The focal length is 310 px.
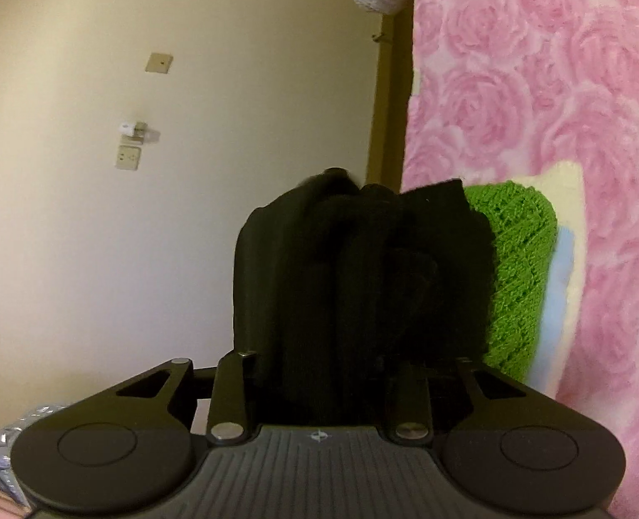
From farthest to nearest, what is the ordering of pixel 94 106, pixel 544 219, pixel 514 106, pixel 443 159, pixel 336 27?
1. pixel 336 27
2. pixel 94 106
3. pixel 443 159
4. pixel 514 106
5. pixel 544 219

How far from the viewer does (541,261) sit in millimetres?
159

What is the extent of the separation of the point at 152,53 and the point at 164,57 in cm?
5.4

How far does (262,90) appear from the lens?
1.049 metres

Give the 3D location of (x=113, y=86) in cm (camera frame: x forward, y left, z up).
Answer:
(79.1, 73.0, 62.5)

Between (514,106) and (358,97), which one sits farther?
(358,97)

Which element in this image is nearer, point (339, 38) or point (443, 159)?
point (443, 159)

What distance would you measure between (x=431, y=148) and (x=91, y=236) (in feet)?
3.442

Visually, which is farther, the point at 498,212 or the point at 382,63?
the point at 382,63

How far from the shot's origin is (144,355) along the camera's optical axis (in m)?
0.979

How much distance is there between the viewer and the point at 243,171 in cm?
107.2

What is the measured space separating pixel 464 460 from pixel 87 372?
51.05 inches

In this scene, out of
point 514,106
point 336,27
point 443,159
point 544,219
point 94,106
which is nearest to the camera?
point 544,219

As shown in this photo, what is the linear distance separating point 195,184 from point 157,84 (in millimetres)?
416

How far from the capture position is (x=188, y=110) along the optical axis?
943 millimetres

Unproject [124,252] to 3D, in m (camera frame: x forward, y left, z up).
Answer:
(0.917, 0.672, 0.030)

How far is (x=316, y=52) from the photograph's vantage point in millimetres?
1108

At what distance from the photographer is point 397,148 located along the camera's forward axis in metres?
1.226

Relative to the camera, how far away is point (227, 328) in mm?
1119

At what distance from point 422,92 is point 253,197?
81.9cm

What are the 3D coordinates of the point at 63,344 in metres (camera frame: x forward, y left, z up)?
(0.824, 0.954, -0.300)

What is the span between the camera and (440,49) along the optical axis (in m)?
0.342

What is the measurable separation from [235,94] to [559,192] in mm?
1106
